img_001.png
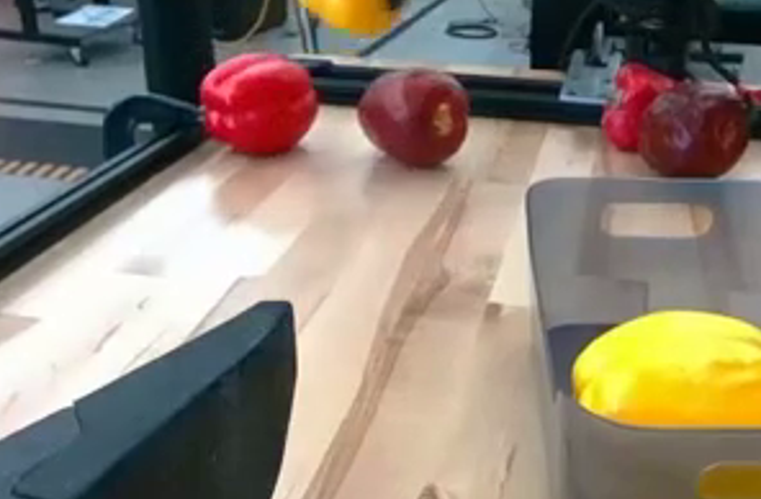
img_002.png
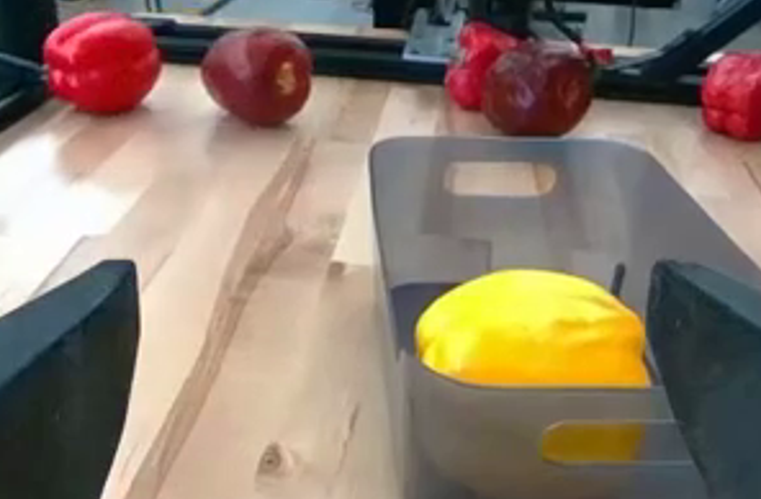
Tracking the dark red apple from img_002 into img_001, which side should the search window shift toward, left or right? right
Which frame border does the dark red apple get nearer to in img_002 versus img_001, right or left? left
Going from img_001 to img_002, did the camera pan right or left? right
